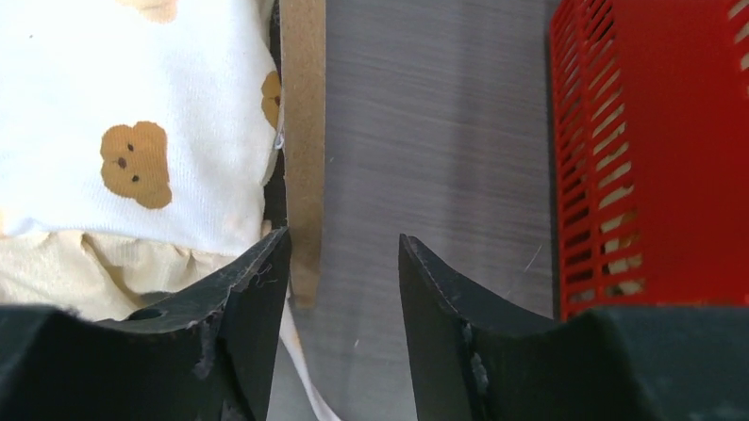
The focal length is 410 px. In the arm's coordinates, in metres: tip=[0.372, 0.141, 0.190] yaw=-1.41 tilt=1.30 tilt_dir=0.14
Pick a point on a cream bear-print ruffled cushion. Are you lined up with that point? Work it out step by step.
Cream bear-print ruffled cushion: pixel (153, 138)
Where the gripper would land if lowered straight down: (327, 311)
Error right in the picture ≈ -0.096 m
Error up in the picture ≈ 0.067 m
Picture right, in the arm's axes = (cos(yaw), sin(yaw)) = (cos(-1.41), sin(-1.41)) = (0.160, -0.987)
Picture up, in the arm's axes = (-sin(yaw), cos(yaw)) = (0.987, 0.160)
Move = error right × picture right + error up × picture up = -0.096 × (0.160, -0.987) + 0.067 × (0.987, 0.160) = (0.051, 0.105) m
New position = tip + move = (0.372, 0.141) + (0.051, 0.105) = (0.423, 0.246) m
Length of the move = √(0.051² + 0.105²) = 0.117 m
Lined up (within 0.02 m)? 0.117 ≥ 0.02, so no
